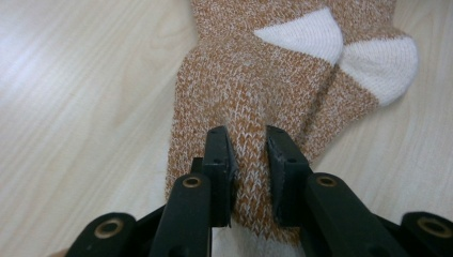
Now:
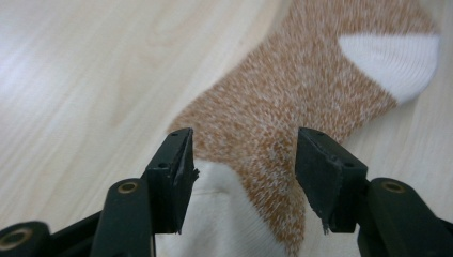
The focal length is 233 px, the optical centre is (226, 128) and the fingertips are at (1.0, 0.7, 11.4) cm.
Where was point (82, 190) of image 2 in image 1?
[84, 186]
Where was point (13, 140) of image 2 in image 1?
[21, 137]
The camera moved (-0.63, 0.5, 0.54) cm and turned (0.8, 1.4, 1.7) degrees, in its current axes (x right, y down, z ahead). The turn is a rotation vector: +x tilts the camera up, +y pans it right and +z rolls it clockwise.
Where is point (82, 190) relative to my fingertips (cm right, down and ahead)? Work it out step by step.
Same point in image 1: (84, 186)
Lens distortion: small
Corrected for the turn = (84, 186) rotated by (-0.8, -1.4, -1.7) degrees = (77, 195)
Disparity in x = 77 − 82 = -5 px, too small to triangulate
Estimated depth ≈ 15.9 cm
Right of the camera = (x − centre x) × depth ÷ focal length = (82 − 226) × 15.9 ÷ 233 = -9.8 cm
Down from the camera = (y − centre y) × depth ÷ focal length = (190 − 128) × 15.9 ÷ 233 = 4.2 cm
From the fingertips = (right, down, depth) − fingertips = (-9.8, 4.2, 15.9) − (1.0, 0.7, 11.4) = (-10.8, 3.5, 4.5) cm
Between the fingers? no
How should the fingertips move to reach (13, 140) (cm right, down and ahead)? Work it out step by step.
Same point in image 1: (21, 137)
Lens distortion: small
Corrected for the turn = (21, 137) rotated by (-0.8, -1.4, -1.7) degrees = (11, 147)
Disparity in y = 147 − 140 = 7 px, too small to triangulate
Estimated depth ≈ 17.4 cm
Right of the camera ≈ -16.1 cm
Down from the camera ≈ 0.9 cm
From the fingertips = (right, down, depth) − fingertips = (-16.1, 0.9, 17.4) − (1.0, 0.7, 11.4) = (-17.1, 0.2, 6.0) cm
Between the fingers? no
